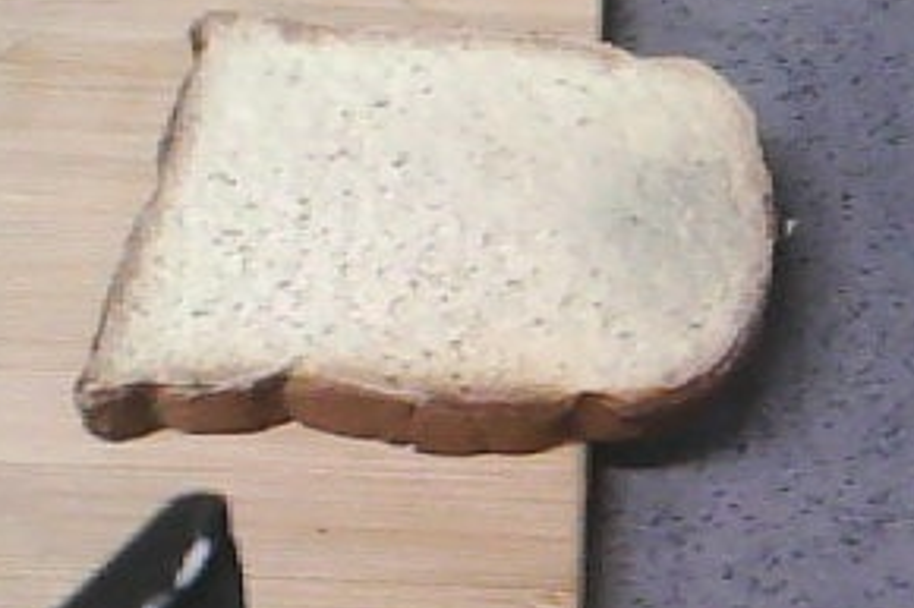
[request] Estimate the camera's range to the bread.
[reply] Around 13.1 inches.
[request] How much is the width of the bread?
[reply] Around 5.3 inches, I'd say.
